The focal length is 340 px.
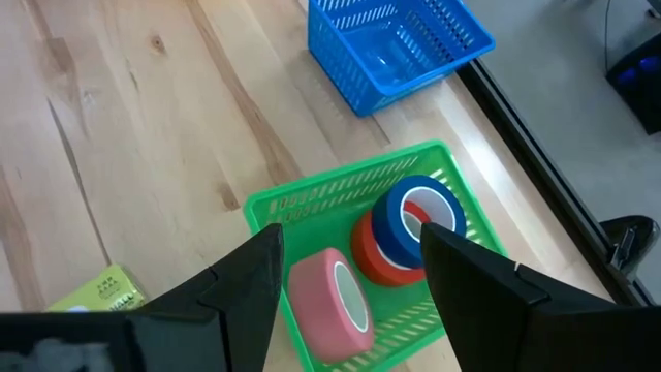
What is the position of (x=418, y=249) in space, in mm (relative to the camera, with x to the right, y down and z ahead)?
(57, 41, 212)

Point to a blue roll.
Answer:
[418, 223]

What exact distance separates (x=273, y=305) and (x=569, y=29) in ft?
9.382

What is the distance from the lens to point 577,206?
0.323 metres

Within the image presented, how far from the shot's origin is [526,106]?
177.0 centimetres

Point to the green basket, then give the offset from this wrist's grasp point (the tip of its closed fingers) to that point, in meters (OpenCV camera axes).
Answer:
(310, 196), offset (-0.022, -0.010, 0.107)

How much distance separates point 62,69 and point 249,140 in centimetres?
14.1

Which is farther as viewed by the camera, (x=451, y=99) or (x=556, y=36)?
(x=556, y=36)

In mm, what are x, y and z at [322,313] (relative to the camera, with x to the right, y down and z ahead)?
(-3, 67, 174)

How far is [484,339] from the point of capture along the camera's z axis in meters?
0.073

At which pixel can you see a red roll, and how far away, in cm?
(372, 253), 22.8 cm

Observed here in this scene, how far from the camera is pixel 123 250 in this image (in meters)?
0.208

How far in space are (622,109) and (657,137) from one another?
0.267 m

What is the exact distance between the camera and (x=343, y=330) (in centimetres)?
17.2

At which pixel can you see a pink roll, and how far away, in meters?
(331, 300), 0.176 meters

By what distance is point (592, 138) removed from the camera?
183.3 cm

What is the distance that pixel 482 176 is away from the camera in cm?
32.1

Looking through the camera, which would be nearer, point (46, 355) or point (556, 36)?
point (46, 355)

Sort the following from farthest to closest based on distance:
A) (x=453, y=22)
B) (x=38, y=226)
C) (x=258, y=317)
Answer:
(x=453, y=22) → (x=38, y=226) → (x=258, y=317)

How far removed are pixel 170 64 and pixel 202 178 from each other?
10.2cm

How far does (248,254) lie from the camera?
0.081m
